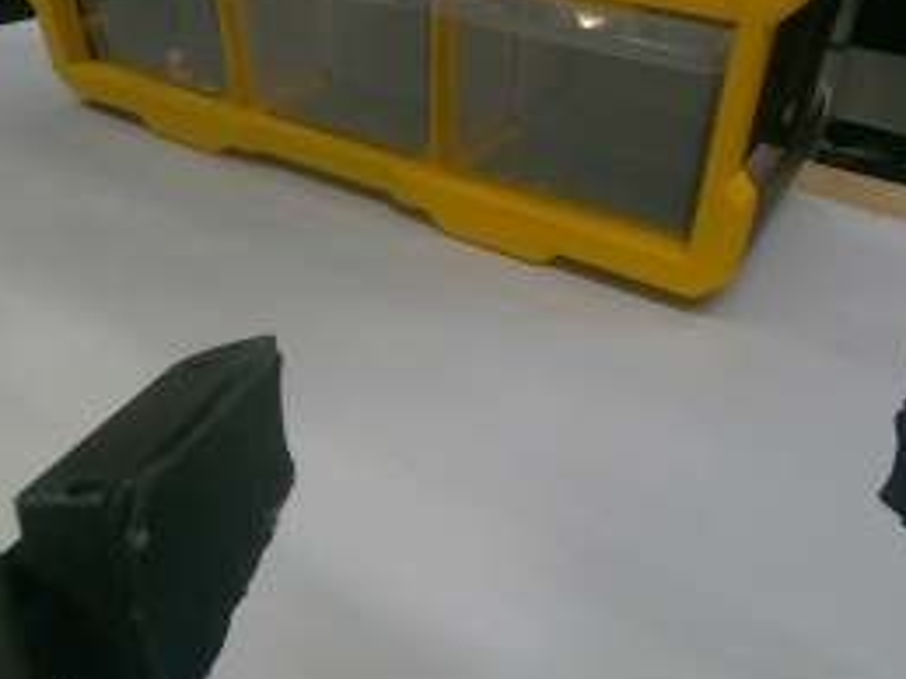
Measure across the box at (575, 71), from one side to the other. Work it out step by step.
Real span ≈ 7.7 cm
Edges: (549, 194), (590, 3)
Span in pixels = √((590 - 549)² + (194 - 3)²) = 195 px
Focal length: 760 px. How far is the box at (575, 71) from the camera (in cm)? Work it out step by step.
Depth = focal length × real span / span in pixels = 760 × 7.7 / 195 = 30.0 cm
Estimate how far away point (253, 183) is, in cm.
37.0
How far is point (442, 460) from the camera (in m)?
0.229
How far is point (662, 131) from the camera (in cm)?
27.5
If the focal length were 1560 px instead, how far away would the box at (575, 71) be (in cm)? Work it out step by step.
Depth = focal length × real span / span in pixels = 1560 × 7.7 / 195 = 61.6 cm
